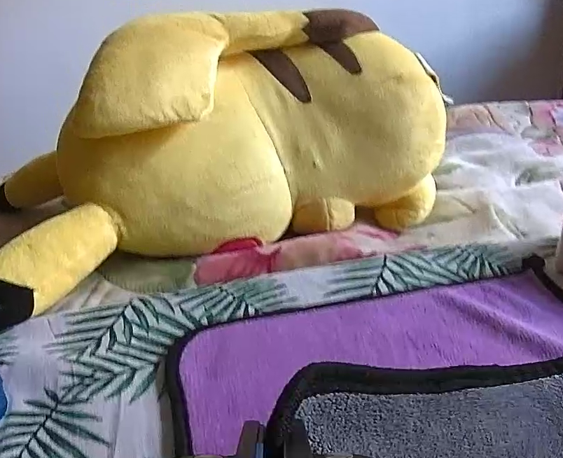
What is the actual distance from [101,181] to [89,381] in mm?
184

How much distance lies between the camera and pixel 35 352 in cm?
30.7

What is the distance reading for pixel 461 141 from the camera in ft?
2.400

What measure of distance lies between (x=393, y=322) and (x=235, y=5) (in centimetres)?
124.2

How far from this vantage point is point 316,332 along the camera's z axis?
12.43 inches

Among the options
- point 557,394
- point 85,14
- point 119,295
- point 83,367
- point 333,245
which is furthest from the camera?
point 85,14

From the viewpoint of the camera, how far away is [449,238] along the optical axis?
490 mm

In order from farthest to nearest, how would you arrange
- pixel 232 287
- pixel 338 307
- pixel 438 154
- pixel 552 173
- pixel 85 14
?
pixel 85 14, pixel 552 173, pixel 438 154, pixel 232 287, pixel 338 307

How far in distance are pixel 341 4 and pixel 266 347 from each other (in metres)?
1.320

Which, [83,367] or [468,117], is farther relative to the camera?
[468,117]

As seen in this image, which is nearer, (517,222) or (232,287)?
(232,287)

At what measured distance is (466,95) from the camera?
158.3 centimetres

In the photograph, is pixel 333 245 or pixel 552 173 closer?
pixel 333 245

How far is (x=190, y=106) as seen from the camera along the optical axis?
0.403 meters

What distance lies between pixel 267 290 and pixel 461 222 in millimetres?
253

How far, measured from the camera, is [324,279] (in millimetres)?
379

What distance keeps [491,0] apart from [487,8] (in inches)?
1.29

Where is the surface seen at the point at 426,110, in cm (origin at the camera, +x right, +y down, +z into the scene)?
(13.8, -11.8, 48.3)

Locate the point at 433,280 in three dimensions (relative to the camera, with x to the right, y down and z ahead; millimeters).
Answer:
(113, 36, 376)

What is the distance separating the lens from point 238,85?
18.00 inches

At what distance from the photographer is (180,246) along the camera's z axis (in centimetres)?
43.3

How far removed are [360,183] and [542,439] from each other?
0.333 m

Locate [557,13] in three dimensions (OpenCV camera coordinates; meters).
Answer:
(0.934, -0.781, 1.513)
